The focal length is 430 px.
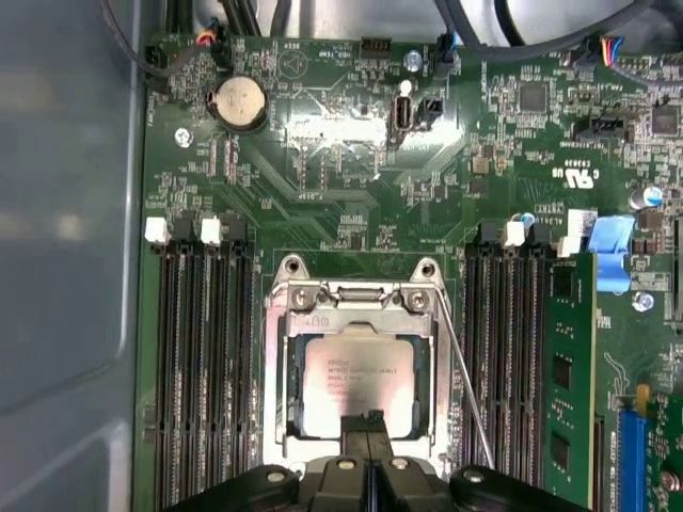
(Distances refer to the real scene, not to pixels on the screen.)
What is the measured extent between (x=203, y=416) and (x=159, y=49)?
0.486 feet

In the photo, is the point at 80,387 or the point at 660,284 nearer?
the point at 80,387

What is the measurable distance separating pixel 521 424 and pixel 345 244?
103mm

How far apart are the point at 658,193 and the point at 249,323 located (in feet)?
0.573

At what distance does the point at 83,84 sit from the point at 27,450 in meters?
0.110

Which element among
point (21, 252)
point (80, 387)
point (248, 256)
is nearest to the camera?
point (21, 252)

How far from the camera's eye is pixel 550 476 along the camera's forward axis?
16.5 centimetres

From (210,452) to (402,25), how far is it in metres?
0.203

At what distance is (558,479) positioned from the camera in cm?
16.0

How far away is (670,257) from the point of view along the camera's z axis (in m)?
0.179

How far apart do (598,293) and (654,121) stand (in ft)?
0.257

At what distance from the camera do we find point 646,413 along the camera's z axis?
0.544 ft

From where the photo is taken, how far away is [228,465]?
170 mm

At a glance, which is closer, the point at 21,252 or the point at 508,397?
the point at 21,252

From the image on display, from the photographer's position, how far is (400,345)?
16.7cm

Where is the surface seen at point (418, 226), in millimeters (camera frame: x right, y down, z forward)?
(33, -14, 176)

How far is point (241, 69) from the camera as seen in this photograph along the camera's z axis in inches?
6.93

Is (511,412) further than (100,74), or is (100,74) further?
(511,412)

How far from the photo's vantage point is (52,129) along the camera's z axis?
0.121 metres

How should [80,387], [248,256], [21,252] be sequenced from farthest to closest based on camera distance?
[248,256]
[80,387]
[21,252]

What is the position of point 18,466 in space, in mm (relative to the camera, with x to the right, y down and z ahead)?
(-85, 55, 111)

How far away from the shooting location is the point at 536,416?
0.565ft

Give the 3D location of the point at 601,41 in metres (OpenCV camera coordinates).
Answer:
(0.101, -0.085, 0.162)
